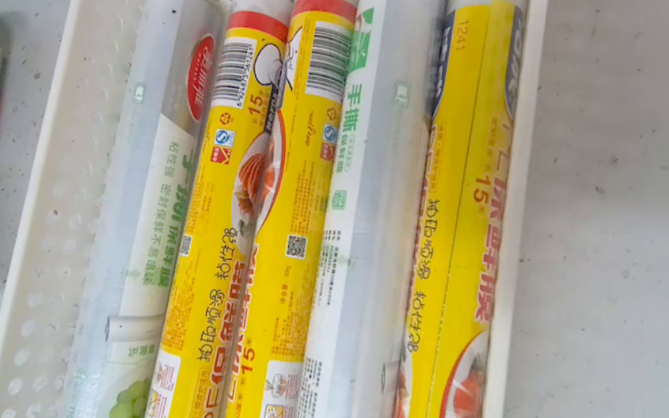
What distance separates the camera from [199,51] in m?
0.33

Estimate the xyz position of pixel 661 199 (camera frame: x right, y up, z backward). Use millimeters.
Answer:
(158, 4, -272)

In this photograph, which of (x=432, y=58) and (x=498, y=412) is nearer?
(x=498, y=412)

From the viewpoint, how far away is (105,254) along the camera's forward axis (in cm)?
31.0

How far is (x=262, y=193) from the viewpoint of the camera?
0.30 metres

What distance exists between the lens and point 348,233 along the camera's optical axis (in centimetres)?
26.5

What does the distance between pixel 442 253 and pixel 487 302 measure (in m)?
0.03

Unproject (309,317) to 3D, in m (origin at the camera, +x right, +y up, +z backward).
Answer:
(-0.014, -0.054, -0.284)

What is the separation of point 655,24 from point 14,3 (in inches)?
18.16

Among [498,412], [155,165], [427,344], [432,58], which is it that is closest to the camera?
[498,412]

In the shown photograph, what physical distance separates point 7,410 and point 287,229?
0.18 m

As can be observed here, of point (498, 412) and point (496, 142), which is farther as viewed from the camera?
point (496, 142)

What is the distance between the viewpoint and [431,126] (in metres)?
0.28

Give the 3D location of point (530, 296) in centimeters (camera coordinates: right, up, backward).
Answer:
(10.0, -4.2, -28.1)

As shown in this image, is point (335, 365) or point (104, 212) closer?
point (335, 365)

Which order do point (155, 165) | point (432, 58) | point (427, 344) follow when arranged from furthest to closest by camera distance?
point (155, 165) > point (432, 58) > point (427, 344)

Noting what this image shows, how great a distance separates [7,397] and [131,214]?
116mm

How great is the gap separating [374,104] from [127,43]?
17.3cm

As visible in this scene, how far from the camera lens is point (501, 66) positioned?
0.883 ft

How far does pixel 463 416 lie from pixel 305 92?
0.17m

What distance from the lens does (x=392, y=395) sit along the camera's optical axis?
0.26m

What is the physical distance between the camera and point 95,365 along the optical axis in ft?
0.97

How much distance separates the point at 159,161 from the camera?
12.52 inches
